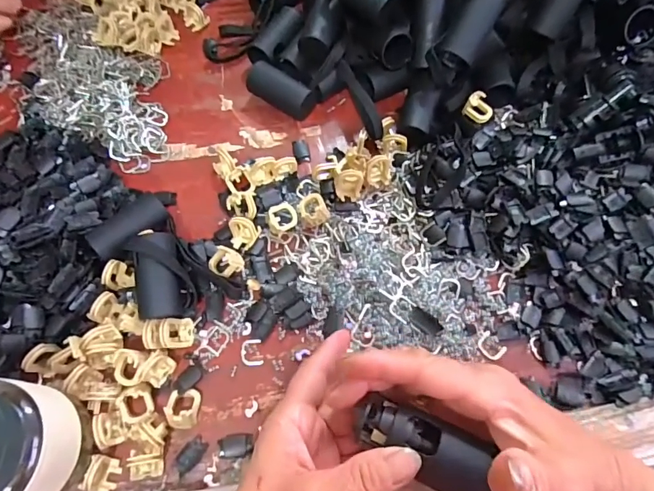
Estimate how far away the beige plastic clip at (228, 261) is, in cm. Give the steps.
Edge pixels: (212, 255), (243, 270)
True size ≈ 2.7 cm
Apparent size = sqrt((243 - 212)^2 + (270 - 255)^2) = 34 px
Focal length ≈ 430 px
Depth = focal length * true size / apparent size = 430 * 2.7 / 34 = 34.1 cm
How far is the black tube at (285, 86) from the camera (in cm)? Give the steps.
Edge pixels: (248, 71), (312, 110)
True size ≈ 7.0 cm
Apparent size = sqrt((312 - 248)^2 + (110 - 71)^2) = 75 px
Depth = focal length * true size / apparent size = 430 * 7.0 / 75 = 40.1 cm
